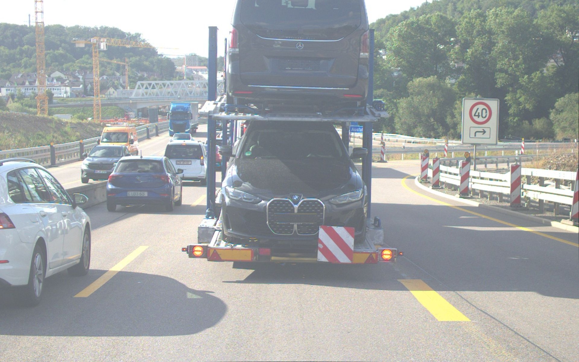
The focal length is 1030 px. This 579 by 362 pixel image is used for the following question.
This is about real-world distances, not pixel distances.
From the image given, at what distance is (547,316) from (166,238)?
9.71 m

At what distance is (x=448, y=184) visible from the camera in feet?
132

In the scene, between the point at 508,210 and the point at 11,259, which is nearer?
the point at 11,259

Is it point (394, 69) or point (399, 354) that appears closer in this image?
point (399, 354)

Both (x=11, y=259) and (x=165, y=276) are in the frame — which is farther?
(x=165, y=276)

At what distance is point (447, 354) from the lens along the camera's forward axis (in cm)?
815

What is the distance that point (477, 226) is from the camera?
22583 mm

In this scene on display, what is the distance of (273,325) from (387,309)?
158cm

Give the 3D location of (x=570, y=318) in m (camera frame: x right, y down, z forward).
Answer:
(2.74, 1.36, 10.01)

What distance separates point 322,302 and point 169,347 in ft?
9.61

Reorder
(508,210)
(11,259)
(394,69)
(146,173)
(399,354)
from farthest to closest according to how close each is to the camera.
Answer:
(508,210) → (146,173) → (394,69) → (11,259) → (399,354)

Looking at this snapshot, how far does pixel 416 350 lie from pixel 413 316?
1.70m

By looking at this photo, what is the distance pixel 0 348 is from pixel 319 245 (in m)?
6.30

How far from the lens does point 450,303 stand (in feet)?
36.0

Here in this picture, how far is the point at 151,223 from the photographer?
22.6 metres

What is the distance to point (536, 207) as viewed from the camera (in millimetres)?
26940

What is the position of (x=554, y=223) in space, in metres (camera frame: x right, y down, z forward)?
(5.96, 1.03, 23.11)

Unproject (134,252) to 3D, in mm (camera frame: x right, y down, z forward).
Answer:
(-2393, 1176, 16198)

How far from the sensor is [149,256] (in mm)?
15752

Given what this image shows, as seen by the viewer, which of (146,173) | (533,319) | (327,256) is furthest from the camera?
(146,173)

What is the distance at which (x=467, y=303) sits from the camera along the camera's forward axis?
1090 centimetres

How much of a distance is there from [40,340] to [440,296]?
15.6 ft

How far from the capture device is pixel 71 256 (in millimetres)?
11490
